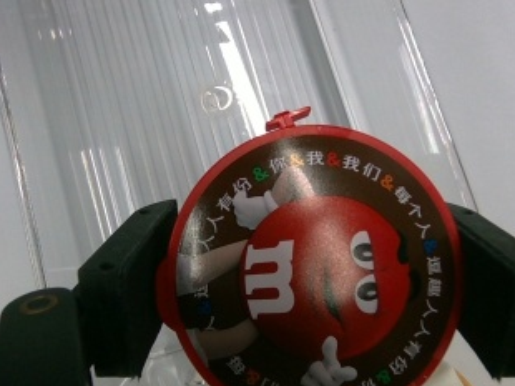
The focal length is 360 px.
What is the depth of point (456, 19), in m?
0.232
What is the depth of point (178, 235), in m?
0.068
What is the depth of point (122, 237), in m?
0.073
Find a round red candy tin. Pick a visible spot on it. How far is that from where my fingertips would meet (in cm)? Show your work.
Where the fingertips would meet: at (298, 220), depth: about 11.2 cm
Round red candy tin: at (311, 275), depth: about 6.6 cm
Ahead = object depth - fingertip depth = 6.6 - 11.2 = -4.6 cm
Right of the fingertips: about -0.1 cm
Down from the fingertips: about 0.7 cm
Distance = sqrt(ahead^2 + right^2 + down^2) = sqrt((-4.6)^2 + (-0.1)^2 + 0.7^2) = 4.7 cm
